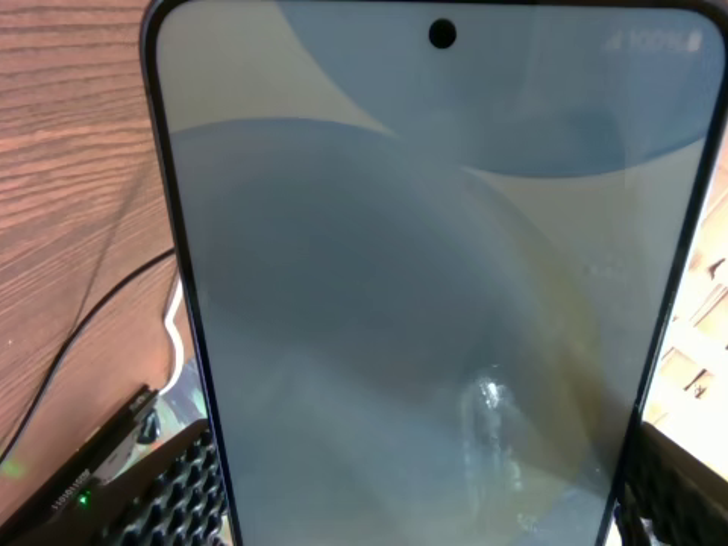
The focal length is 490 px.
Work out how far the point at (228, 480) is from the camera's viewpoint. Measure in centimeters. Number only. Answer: 9.7
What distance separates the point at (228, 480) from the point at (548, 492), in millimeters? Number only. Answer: 61
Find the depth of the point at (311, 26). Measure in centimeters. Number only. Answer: 6.2
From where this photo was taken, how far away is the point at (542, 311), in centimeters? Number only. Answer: 7.5
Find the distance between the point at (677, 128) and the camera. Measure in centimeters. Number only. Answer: 6.2
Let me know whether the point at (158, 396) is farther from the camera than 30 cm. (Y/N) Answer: Y
